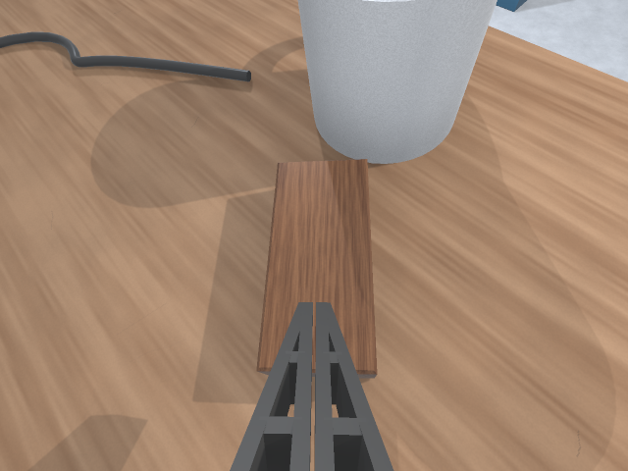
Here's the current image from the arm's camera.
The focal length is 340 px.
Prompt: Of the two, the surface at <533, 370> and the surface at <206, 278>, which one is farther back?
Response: surface at <206, 278>

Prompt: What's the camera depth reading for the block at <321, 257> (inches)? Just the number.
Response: 5.2

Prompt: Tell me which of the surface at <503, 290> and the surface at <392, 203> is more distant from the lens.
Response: surface at <392, 203>

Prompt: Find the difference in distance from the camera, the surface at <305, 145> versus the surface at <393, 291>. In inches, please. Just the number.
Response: 1.6

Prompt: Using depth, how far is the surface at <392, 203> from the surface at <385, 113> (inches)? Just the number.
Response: 1.7

